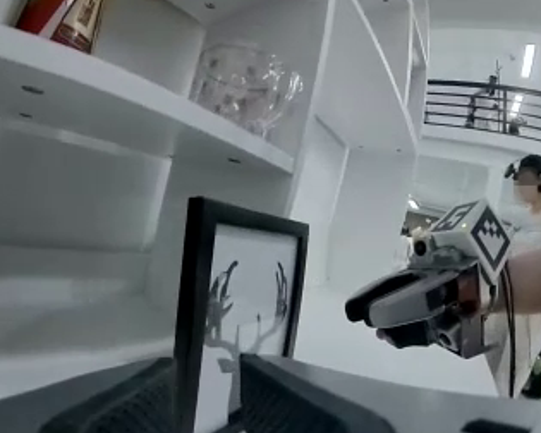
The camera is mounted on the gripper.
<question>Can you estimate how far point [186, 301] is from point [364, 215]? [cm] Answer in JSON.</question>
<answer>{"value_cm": 84.4}</answer>
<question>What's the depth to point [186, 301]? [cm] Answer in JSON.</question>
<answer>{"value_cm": 15.2}</answer>
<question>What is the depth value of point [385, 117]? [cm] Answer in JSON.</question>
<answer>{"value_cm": 64.0}</answer>
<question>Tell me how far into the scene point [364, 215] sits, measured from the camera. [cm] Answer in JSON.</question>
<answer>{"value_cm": 90.5}</answer>
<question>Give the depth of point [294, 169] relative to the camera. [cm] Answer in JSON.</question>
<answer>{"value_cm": 25.9}</answer>
